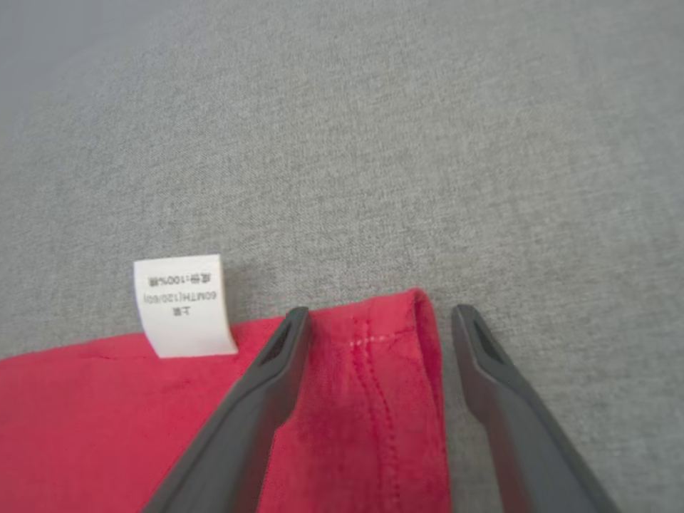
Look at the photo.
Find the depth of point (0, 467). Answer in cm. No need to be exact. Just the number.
13
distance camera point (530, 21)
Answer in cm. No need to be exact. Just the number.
12
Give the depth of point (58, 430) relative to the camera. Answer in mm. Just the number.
126
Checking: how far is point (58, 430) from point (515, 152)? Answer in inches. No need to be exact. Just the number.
7
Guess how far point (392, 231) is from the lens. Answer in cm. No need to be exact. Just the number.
11
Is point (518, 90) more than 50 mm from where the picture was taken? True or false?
true
